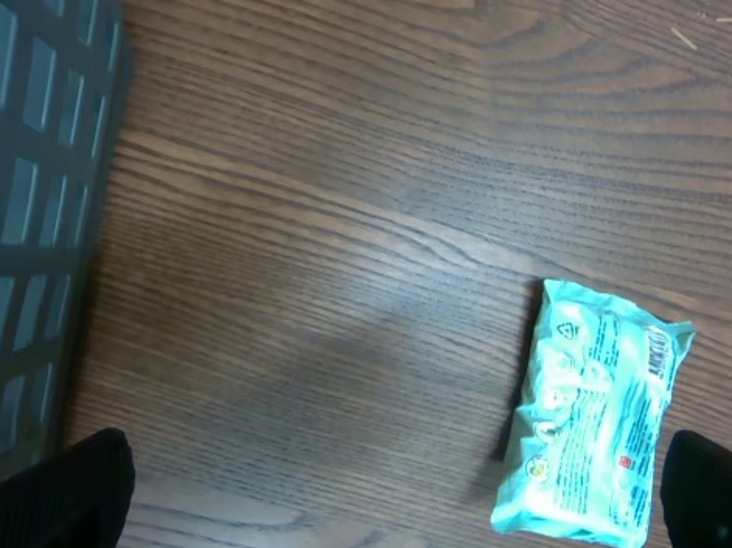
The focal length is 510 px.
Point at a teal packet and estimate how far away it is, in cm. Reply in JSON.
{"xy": [608, 354], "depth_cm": 25.0}
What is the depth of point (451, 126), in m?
0.267
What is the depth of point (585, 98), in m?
0.274
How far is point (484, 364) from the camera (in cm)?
27.0
